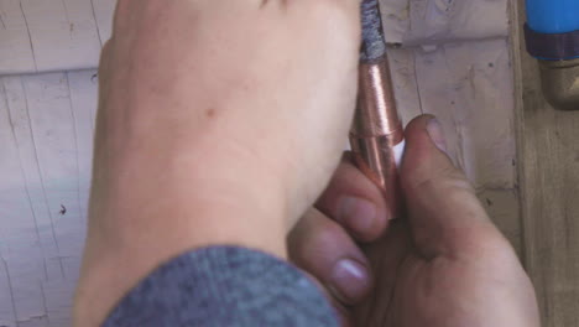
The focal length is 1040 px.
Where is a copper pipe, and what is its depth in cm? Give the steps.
Position in the image: (379, 131)
Opposite edges: (371, 62), (391, 217)
Span in pixels = √((391 - 371)² + (217 - 62)²) = 156 px
True span ≈ 7.2 cm
Depth = focal length × true span / span in pixels = 1040 × 7.2 / 156 = 48.0 cm
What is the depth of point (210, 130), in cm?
39.2
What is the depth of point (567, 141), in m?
0.55
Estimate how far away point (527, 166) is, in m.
0.56
